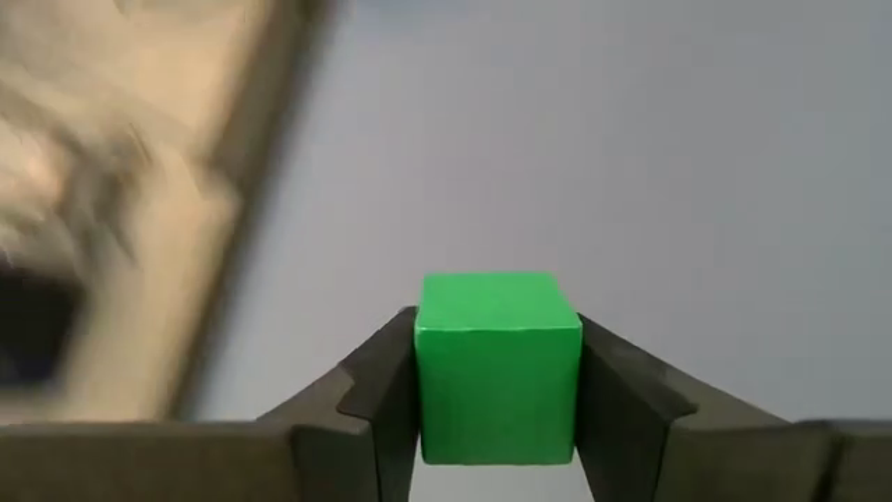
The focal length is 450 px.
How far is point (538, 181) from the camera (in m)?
0.275
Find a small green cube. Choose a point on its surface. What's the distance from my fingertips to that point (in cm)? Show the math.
Where the fingertips would meet: pixel (491, 334), depth: about 11.0 cm
Small green cube: pixel (498, 366), depth: about 8.1 cm
Forward = object depth - fingertip depth = 8.1 - 11.0 = -2.9 cm
Right of the fingertips: about -0.1 cm
Down from the fingertips: about 0.1 cm
Distance = sqrt(forward^2 + right^2 + down^2) = sqrt((-2.9)^2 + (-0.1)^2 + 0.1^2) = 2.9 cm
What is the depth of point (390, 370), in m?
0.074
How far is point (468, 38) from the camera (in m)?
0.351
